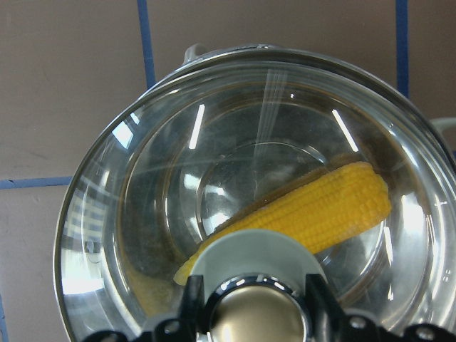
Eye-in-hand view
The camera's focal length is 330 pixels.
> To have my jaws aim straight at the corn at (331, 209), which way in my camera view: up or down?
Up
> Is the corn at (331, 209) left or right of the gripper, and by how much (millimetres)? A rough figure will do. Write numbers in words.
Right: fifty-eight millimetres
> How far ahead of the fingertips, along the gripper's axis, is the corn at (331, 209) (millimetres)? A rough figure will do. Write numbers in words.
Sixty-nine millimetres
